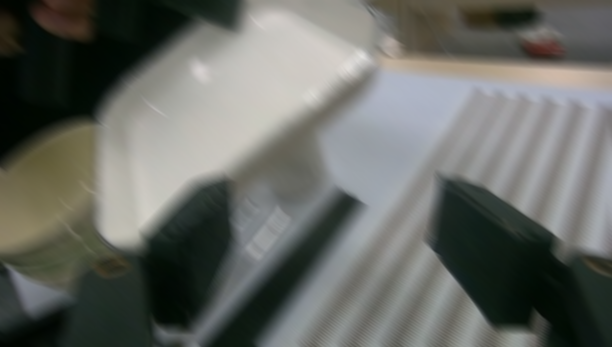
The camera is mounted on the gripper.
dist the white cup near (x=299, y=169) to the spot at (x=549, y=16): 234.6 cm
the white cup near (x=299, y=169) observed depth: 29.2 cm
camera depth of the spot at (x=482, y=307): 7.5 cm
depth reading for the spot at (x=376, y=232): 26.5 cm
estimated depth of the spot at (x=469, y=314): 20.1 cm
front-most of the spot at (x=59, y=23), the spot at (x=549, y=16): the spot at (x=59, y=23)
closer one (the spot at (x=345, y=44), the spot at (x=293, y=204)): the spot at (x=345, y=44)
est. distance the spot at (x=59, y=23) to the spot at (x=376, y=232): 26.0 cm
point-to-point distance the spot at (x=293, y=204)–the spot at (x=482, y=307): 24.4 cm
